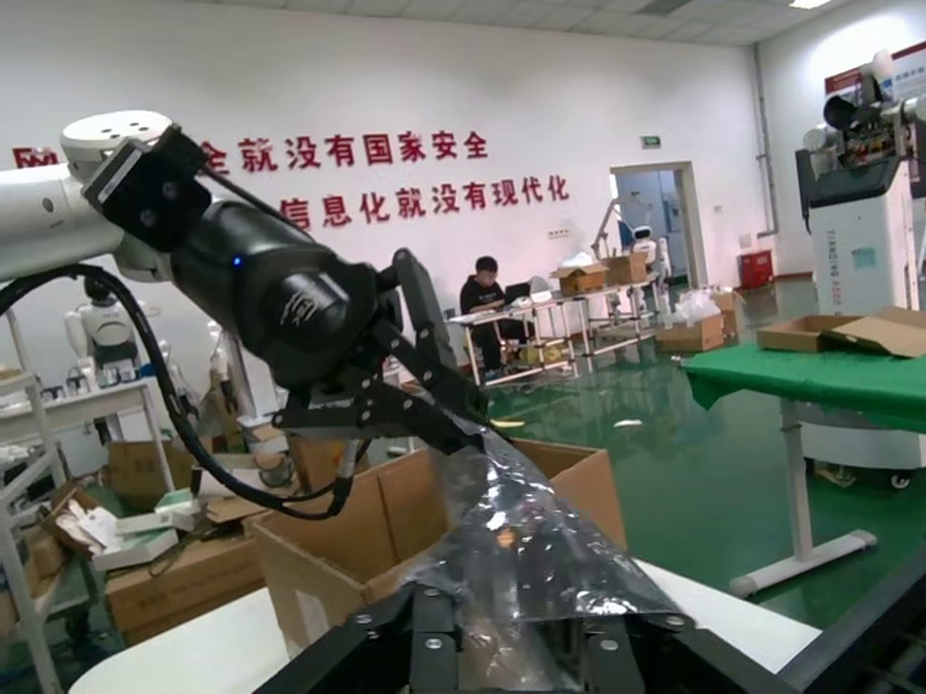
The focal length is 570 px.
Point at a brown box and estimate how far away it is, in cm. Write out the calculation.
Position in the image: (576, 281)
Edges: (560, 282), (605, 276)
Apparent size = sqrt((605 - 560)^2 + (282 - 276)^2) = 45 px
Real size: about 40.6 cm
Distance = focal length * real size / apparent size = 570 * 40.6 / 45 = 514.3 cm
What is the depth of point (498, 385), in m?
5.019
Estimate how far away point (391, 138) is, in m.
5.190
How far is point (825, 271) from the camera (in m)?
2.282
